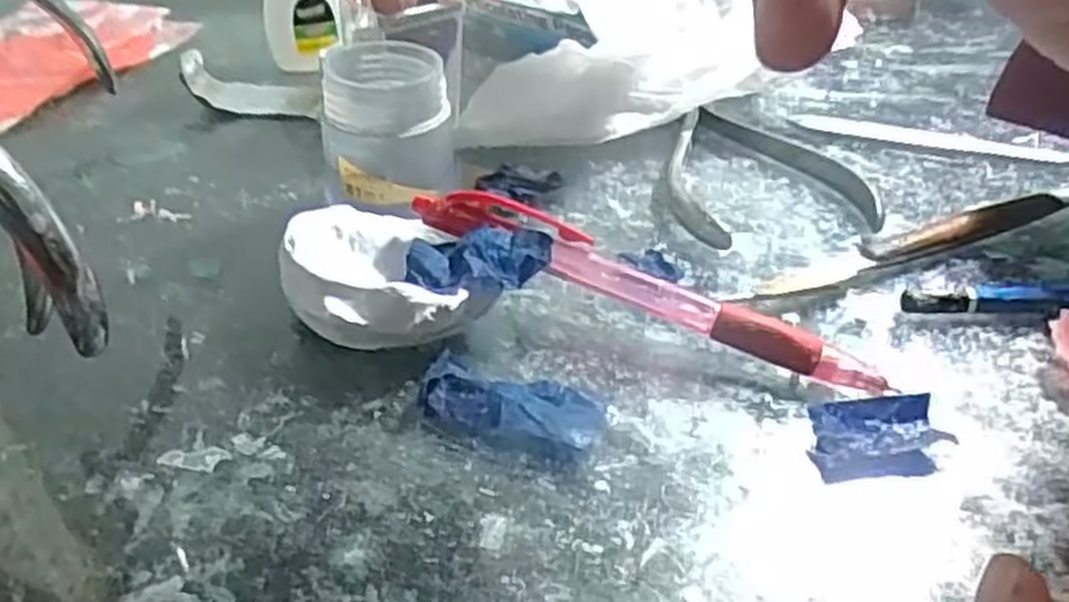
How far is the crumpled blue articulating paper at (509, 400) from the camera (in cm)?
22.5
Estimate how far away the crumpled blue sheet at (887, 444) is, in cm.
22.0
